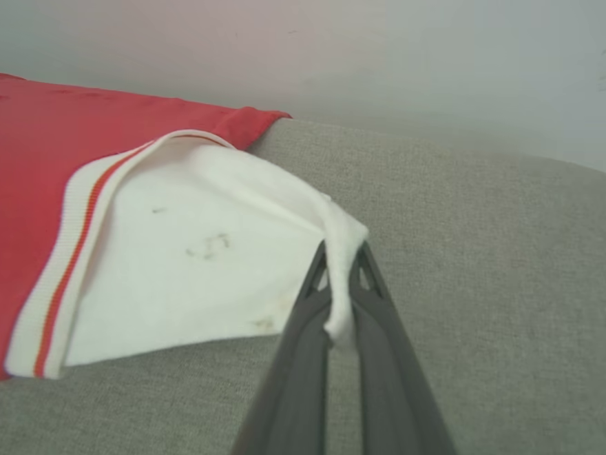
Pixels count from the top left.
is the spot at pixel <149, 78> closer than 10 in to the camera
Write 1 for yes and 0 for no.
0
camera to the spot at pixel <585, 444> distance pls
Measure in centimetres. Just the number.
16.2
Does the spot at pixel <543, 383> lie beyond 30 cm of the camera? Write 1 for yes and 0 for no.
0
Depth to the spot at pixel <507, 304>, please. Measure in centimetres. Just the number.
20.0
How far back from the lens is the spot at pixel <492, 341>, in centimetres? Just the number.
18.9
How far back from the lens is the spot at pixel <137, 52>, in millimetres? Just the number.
458
